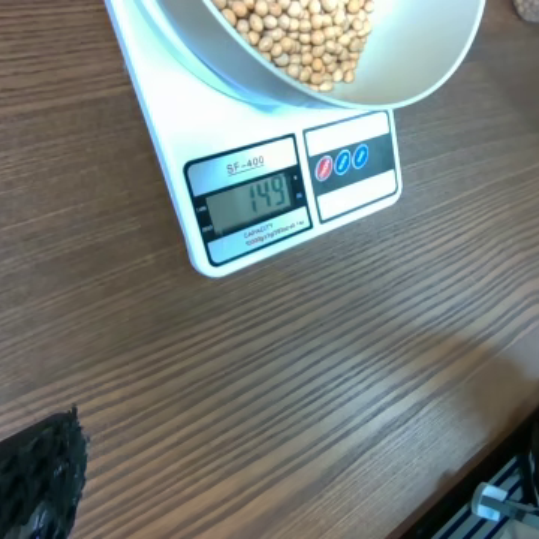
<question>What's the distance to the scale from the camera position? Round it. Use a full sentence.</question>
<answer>From the look of it, the scale is 10 inches from the camera.</answer>
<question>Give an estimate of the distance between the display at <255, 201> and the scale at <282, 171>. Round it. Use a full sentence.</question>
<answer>The segment joining the display at <255, 201> and the scale at <282, 171> has a length of 1 inch.</answer>
